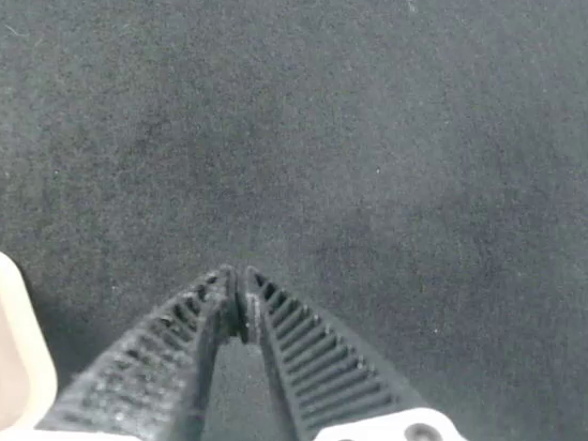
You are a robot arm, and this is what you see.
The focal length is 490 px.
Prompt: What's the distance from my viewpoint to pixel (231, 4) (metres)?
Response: Roughly 0.222 metres.

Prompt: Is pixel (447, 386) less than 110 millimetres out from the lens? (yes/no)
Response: No

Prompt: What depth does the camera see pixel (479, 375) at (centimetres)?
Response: 19.6 centimetres from the camera.

